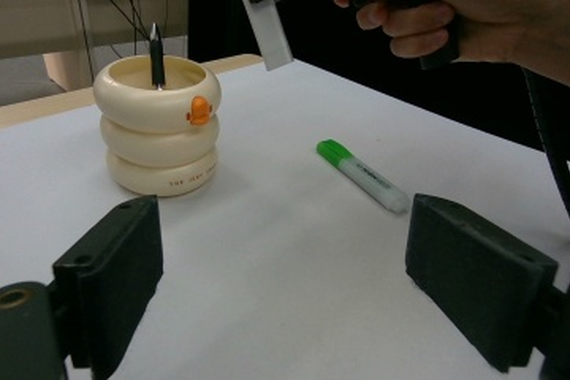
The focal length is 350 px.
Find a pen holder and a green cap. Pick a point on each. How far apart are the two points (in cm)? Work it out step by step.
Pen holder: at (159, 122), depth ≈ 25.7 cm
Green cap: at (331, 149), depth ≈ 38.4 cm
Difference across the image ≈ 15.6 cm
Depth difference = 38.4 - 25.7 = 12.7 cm
Straight-line distance = √(difference across the image² + depth difference²) = √(15.6² + 12.7²) = 20.1 cm
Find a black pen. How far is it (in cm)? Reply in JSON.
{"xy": [154, 41], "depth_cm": 29.3}
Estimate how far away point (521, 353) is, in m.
0.07
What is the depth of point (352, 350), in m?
0.22
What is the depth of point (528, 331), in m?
0.07
